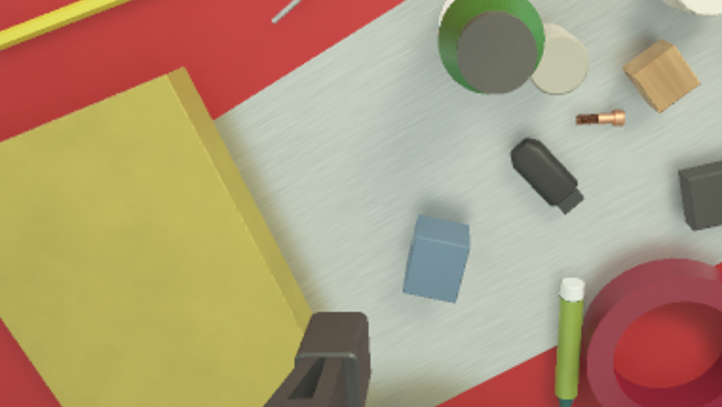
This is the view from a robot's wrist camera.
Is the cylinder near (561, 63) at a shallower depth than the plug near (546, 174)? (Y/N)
Y
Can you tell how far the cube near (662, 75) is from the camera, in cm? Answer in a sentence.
Measured from the camera, the cube near (662, 75) is 32.5 centimeters away.
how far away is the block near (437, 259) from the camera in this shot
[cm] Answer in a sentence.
Along the camera's viewing axis, the block near (437, 259) is 36.9 centimeters out.
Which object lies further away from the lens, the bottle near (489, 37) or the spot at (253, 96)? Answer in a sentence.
Seen from the camera, of the bottle near (489, 37) and the spot at (253, 96) the further one is the spot at (253, 96).
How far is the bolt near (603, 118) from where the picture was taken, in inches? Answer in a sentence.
Relative to the camera, the bolt near (603, 118) sits at a depth of 13.9 inches.
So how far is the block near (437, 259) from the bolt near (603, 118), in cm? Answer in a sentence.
The segment joining the block near (437, 259) and the bolt near (603, 118) has a length of 11.7 centimeters.
